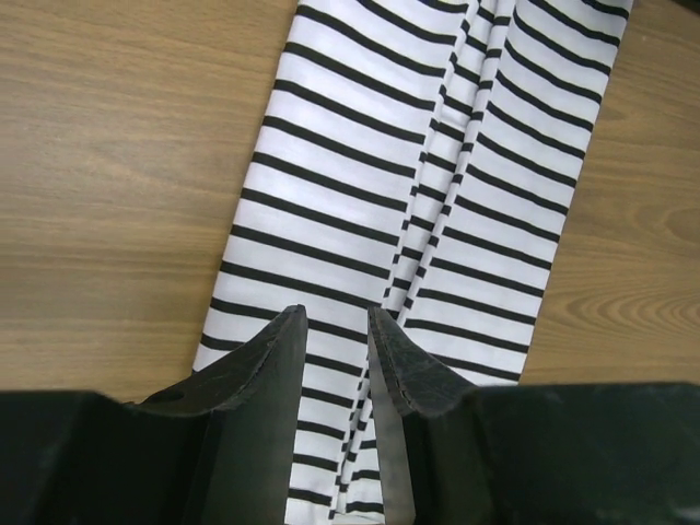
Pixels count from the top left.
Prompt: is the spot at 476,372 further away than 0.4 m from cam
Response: No

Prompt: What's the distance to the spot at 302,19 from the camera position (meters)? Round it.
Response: It's about 0.21 m away.

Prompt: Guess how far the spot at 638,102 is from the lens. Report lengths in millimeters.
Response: Maybe 295 mm.

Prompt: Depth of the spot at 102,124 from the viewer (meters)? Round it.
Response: Its depth is about 0.19 m.

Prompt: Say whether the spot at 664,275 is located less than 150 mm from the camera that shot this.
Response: No

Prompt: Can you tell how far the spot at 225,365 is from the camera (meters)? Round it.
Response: The spot at 225,365 sits about 0.09 m away.

